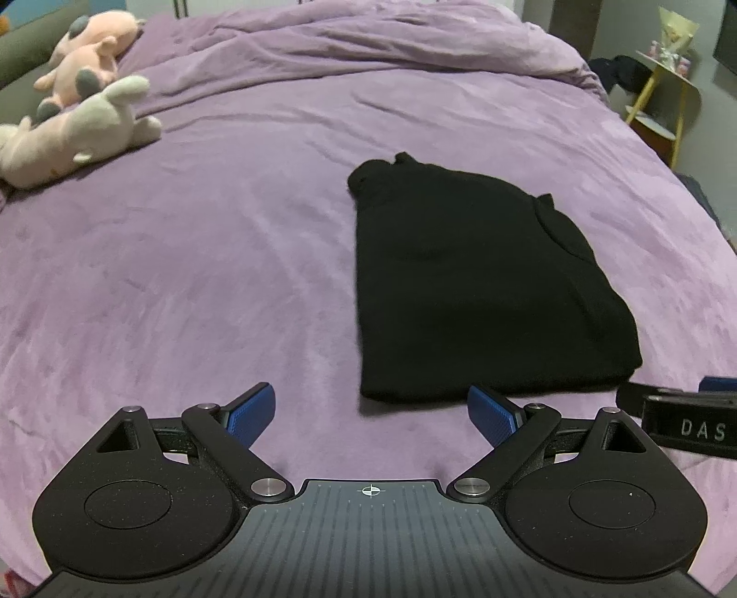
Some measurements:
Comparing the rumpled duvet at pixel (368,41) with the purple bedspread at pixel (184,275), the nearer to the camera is the purple bedspread.
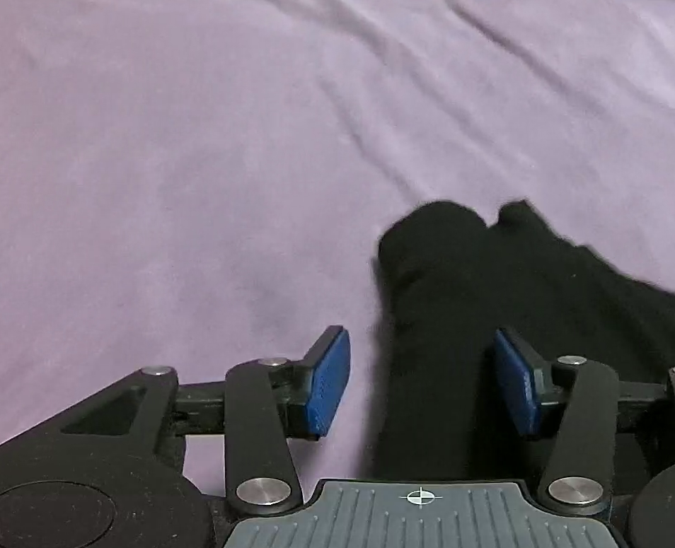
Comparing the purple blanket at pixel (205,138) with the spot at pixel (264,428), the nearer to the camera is the spot at pixel (264,428).
